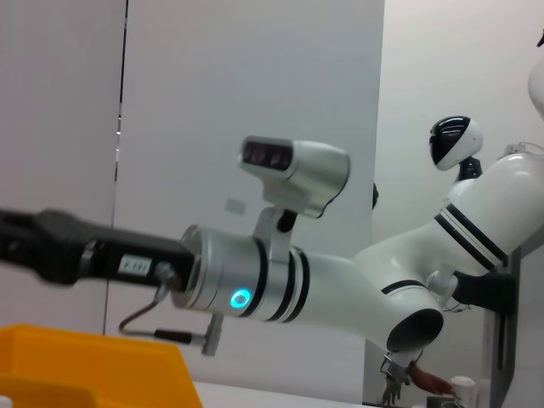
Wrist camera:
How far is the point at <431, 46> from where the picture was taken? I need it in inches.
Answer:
Approx. 97 inches.
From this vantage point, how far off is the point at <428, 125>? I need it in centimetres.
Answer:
Approx. 245 centimetres.
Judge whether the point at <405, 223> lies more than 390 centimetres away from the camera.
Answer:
No.
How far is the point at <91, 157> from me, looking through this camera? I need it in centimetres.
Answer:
Approx. 77 centimetres.
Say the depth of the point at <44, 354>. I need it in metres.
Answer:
Approx. 0.53 metres.
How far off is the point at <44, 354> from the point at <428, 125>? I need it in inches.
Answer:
Approx. 88 inches.
